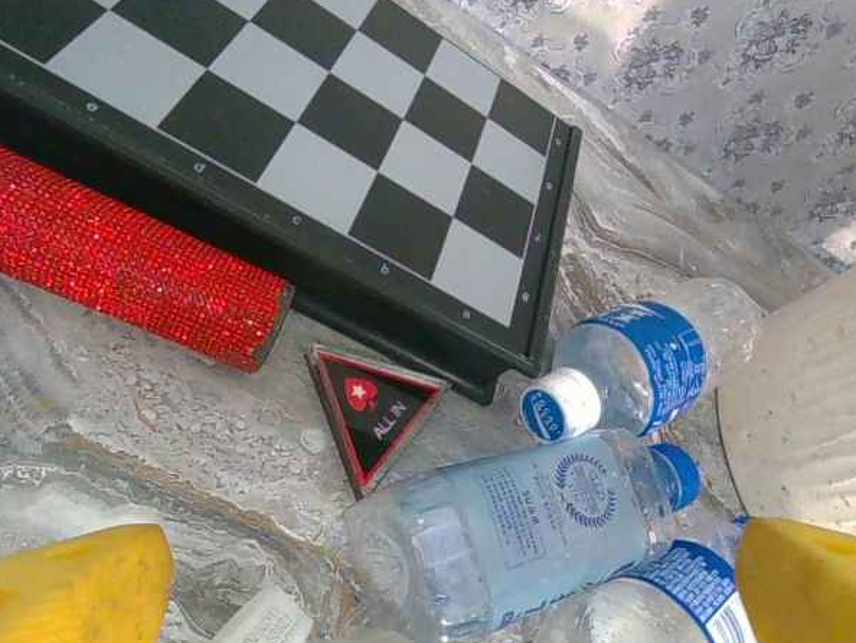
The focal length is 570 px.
> If a robot asked for the item further right, in the camera's view, chose wrongly, which did it take, the white-capped bottle at [634, 365] or the small black-and-red triangular token at [379, 404]?
the small black-and-red triangular token
> If every pixel's x were replaced by width minus x, which side would the white-capped bottle at [634, 365] land on, right or left?
left
